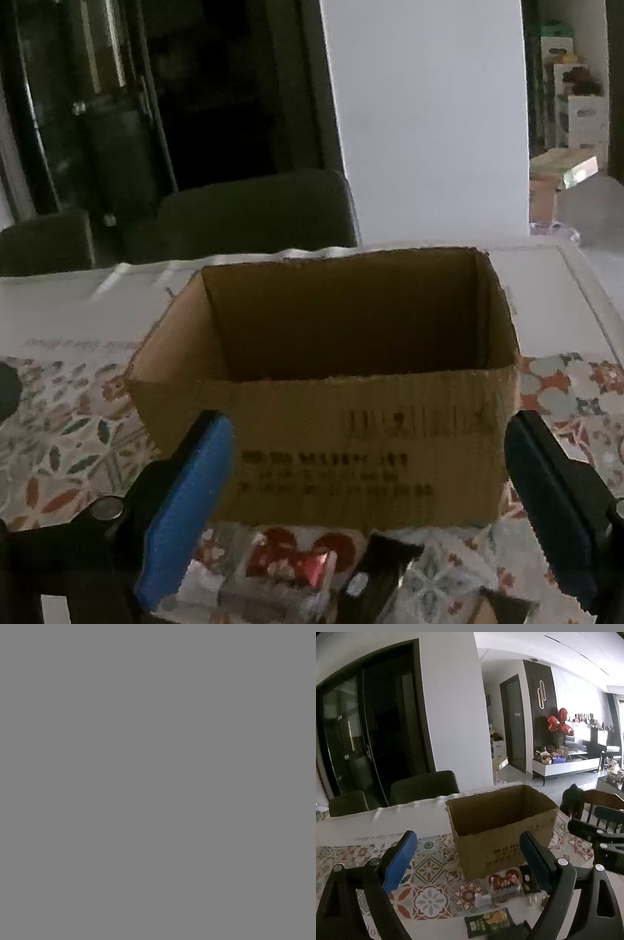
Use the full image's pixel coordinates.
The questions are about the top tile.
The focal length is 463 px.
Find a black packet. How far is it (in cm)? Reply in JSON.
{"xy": [373, 590], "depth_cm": 24.9}
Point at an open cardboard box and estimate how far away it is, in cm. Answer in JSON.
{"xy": [348, 321], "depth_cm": 37.6}
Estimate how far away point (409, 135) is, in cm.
136.8
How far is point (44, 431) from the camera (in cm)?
41.7
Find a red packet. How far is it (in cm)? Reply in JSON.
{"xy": [287, 567], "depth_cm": 26.5}
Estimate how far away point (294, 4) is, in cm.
127.5
